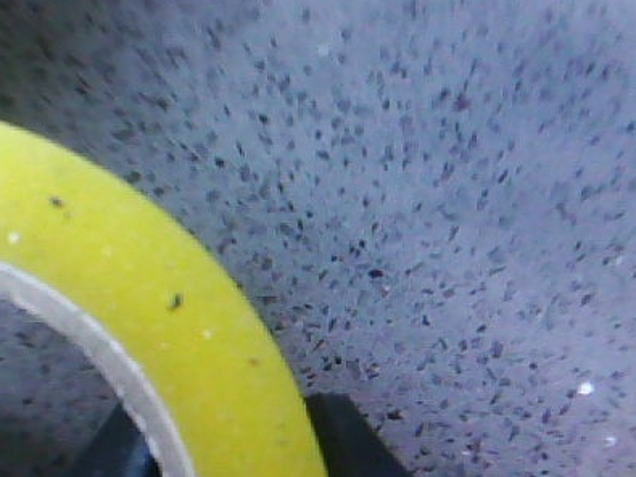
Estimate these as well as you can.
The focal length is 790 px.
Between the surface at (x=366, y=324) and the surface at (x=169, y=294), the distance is 87 mm.
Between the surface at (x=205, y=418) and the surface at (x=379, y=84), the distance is 105 mm.
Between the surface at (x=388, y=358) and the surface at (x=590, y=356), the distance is 44 mm.
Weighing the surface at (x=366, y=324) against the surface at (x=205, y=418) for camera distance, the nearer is the surface at (x=205, y=418).
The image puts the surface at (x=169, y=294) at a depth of 87 mm.
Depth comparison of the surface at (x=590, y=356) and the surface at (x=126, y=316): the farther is the surface at (x=590, y=356).
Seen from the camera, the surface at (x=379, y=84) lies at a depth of 173 mm.
